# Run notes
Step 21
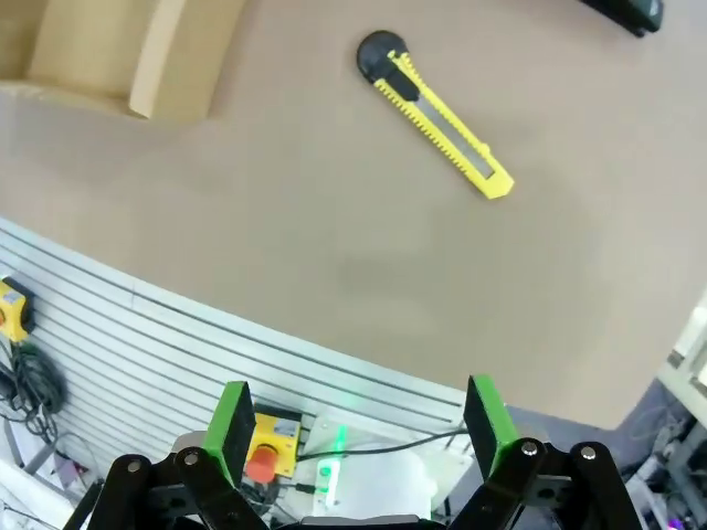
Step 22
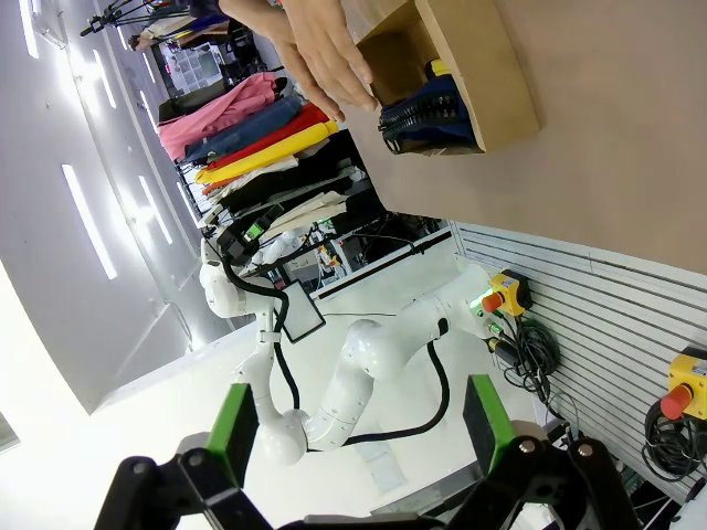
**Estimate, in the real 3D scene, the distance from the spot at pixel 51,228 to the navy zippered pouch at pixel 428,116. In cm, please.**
292.6 centimetres

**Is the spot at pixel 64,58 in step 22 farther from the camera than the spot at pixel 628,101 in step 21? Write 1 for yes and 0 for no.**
1

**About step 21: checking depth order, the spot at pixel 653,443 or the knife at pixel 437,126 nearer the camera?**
The knife at pixel 437,126

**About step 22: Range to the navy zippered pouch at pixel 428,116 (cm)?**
40.1 centimetres

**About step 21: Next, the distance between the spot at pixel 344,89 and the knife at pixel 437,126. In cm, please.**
7.1 centimetres

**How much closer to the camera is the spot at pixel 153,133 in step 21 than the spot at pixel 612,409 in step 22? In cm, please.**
38.8 centimetres

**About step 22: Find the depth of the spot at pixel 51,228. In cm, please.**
226.3 centimetres

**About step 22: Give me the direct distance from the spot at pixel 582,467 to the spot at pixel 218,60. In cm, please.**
848.4 centimetres

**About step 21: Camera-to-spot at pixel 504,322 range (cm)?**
31.5 centimetres

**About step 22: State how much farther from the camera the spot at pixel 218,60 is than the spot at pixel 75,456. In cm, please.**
504.0 centimetres

